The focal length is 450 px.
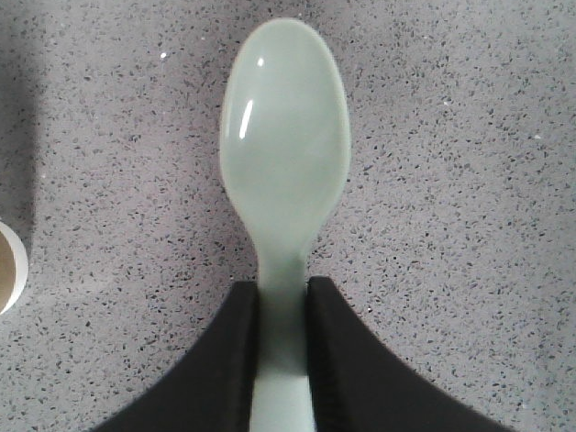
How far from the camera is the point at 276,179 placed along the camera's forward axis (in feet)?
0.419

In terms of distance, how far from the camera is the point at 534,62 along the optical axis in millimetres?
256

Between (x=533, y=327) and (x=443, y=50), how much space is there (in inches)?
6.34

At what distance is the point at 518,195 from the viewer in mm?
256

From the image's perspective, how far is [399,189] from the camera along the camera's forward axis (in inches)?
10.00

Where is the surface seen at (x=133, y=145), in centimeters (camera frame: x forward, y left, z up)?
(24.8, 8.5, 3.9)

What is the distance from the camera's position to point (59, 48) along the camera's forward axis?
0.811ft

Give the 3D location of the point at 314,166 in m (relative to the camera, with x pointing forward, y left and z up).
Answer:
(0.129, -0.008, 0.014)

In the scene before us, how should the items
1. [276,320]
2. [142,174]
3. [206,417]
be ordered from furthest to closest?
[142,174] > [276,320] > [206,417]

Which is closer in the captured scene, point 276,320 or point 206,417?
point 206,417

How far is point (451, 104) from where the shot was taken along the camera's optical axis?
0.255 m

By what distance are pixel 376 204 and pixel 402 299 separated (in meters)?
0.054

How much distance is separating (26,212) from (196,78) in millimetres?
119

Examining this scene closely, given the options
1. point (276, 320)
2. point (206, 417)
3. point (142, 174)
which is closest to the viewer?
point (206, 417)

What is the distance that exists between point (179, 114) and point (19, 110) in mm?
88

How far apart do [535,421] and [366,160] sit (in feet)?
0.554

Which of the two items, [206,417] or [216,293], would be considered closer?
[206,417]

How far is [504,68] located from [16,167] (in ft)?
0.908

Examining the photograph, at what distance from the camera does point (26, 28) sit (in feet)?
0.810

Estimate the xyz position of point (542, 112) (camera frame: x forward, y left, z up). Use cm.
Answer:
(25.6, -14.2, 5.8)

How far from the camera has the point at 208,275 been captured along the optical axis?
251 mm

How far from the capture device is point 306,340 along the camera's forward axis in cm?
11.2

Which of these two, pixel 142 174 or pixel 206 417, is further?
pixel 142 174
